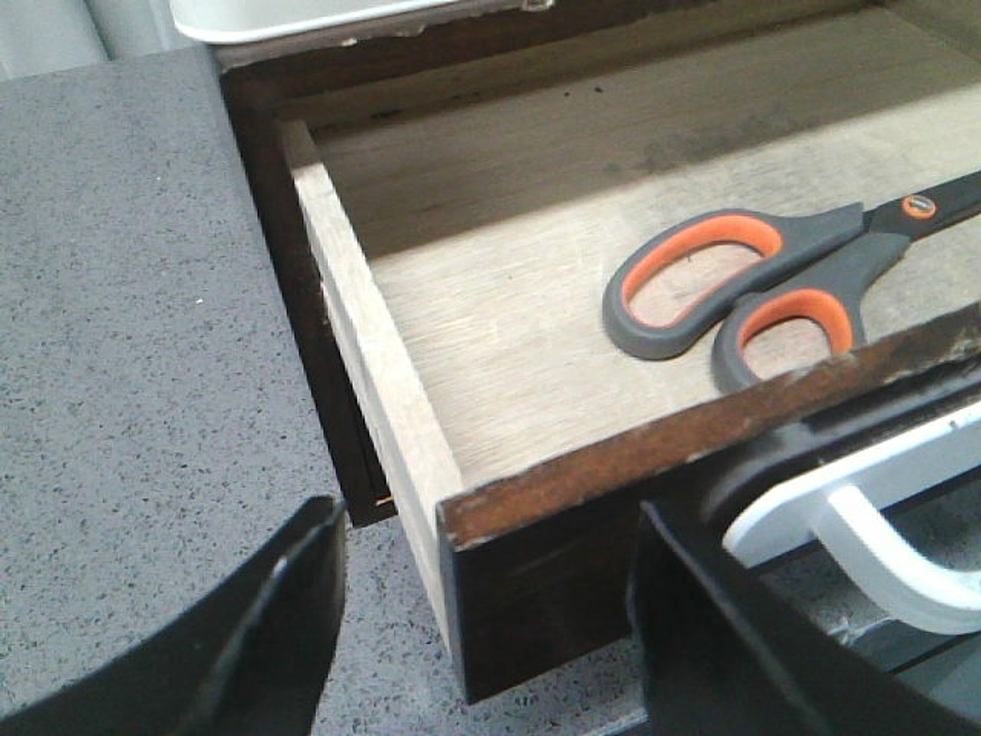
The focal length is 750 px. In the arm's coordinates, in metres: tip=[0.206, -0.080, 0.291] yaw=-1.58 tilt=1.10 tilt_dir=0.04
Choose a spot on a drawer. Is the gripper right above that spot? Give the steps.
Drawer: at (675, 442)
Where the gripper would land: (488, 552)
Offset right in the image: about 0.029 m
Offset up in the image: about 0.012 m
Image right, in the arm's axes = (cos(yaw), sin(yaw)) = (cos(-1.58), sin(-1.58)) = (-0.009, -1.000)
Image up, in the arm's axes = (-sin(yaw), cos(yaw)) = (1.000, -0.009)
Move = offset right * image right + offset up * image up = 0.029 * (-0.009, -1.000) + 0.012 * (1.000, -0.009) = (0.012, -0.029) m
Target = tip + move = (0.206, -0.080) + (0.012, -0.029) = (0.218, -0.109) m
Distance to move = sqrt(0.012^2 + (-0.029)^2) = 0.031 m
Lined up (within 0.02 m)? 0.031 >= 0.02, so no
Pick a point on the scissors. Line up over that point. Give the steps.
Scissors: at (767, 276)
Where the gripper would land: (488, 552)
Offset right in the image: about 0.086 m
Offset up in the image: about 0.128 m
Image right, in the arm's axes = (cos(yaw), sin(yaw)) = (cos(-1.58), sin(-1.58)) = (-0.009, -1.000)
Image up, in the arm's axes = (-sin(yaw), cos(yaw)) = (1.000, -0.009)
Move = offset right * image right + offset up * image up = 0.086 * (-0.009, -1.000) + 0.128 * (1.000, -0.009) = (0.127, -0.087) m
Target = tip + move = (0.206, -0.080) + (0.127, -0.087) = (0.333, -0.167) m
Distance to move = sqrt(0.127^2 + (-0.087)^2) = 0.154 m
Lined up to begin with (within 0.02 m)? 0.154 >= 0.02, so no
